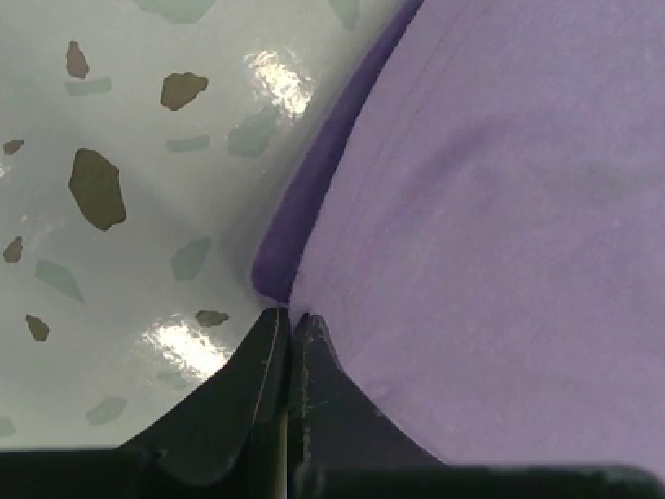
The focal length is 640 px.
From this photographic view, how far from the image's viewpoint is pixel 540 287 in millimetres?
205

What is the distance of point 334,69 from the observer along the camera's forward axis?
0.168 meters

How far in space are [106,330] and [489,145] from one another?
0.392 ft

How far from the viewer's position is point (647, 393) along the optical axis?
0.759 feet

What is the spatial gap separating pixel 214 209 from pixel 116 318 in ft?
0.130

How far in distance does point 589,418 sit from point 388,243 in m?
0.106

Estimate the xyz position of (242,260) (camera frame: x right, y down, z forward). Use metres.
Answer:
(-0.025, 0.003, 0.176)

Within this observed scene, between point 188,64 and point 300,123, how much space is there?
0.108ft

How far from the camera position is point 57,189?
6.21 inches

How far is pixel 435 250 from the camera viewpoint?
7.49 inches

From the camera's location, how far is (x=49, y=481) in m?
0.033

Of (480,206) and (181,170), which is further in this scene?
(480,206)

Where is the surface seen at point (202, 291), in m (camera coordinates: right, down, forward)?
(-0.036, 0.011, 0.176)

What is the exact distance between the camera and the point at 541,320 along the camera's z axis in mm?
209

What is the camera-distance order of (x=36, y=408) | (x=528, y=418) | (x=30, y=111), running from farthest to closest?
(x=528, y=418) → (x=36, y=408) → (x=30, y=111)

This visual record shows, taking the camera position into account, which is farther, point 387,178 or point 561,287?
point 561,287

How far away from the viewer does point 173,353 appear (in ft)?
0.586

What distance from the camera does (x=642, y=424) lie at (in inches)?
9.31

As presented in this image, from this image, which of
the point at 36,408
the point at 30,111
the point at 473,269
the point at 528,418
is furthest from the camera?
the point at 528,418

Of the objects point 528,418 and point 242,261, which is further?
point 528,418

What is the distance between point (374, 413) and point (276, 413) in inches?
0.54

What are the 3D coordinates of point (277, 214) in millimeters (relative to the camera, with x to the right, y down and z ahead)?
(-15, -10, 175)
